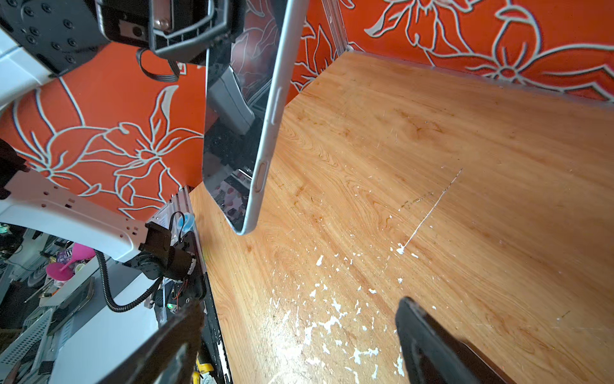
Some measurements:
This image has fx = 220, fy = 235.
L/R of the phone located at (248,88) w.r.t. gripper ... left
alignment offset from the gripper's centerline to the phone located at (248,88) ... 2.7 cm to the left, then 7.9 cm up
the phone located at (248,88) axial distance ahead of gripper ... 6.7 cm
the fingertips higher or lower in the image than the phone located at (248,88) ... lower
